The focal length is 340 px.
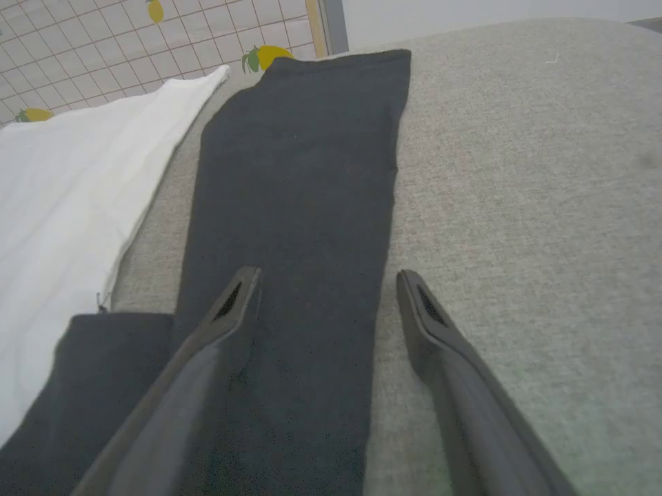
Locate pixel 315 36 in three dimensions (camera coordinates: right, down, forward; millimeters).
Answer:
(-29, -389, 618)

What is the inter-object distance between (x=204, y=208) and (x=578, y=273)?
13.0 cm

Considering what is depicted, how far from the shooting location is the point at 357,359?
0.094 meters

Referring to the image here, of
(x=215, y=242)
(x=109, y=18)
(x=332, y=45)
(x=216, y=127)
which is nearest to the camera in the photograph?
(x=215, y=242)

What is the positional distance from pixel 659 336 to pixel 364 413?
3.12 inches

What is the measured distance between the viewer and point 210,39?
614 mm

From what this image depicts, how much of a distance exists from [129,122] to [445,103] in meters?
0.201

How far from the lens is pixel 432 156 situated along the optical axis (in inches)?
5.81

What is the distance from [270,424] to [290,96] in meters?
0.173

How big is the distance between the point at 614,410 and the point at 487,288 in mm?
40

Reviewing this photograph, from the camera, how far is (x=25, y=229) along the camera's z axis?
0.500 feet

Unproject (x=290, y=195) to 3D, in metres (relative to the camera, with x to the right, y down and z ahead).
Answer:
(-0.016, -0.021, 0.136)

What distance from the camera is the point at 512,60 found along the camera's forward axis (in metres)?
0.204

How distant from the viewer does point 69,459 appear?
8.2cm

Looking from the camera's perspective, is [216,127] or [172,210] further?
[216,127]

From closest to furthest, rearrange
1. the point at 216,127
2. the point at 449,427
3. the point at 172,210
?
the point at 449,427
the point at 172,210
the point at 216,127

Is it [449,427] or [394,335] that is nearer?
[449,427]

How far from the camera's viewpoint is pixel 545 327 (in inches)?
3.72

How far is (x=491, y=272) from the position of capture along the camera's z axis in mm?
107

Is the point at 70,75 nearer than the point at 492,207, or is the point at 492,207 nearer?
the point at 492,207

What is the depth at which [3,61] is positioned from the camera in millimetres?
619

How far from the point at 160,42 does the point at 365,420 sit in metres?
0.758

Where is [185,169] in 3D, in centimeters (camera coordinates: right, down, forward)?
(-7.4, -4.0, 16.9)
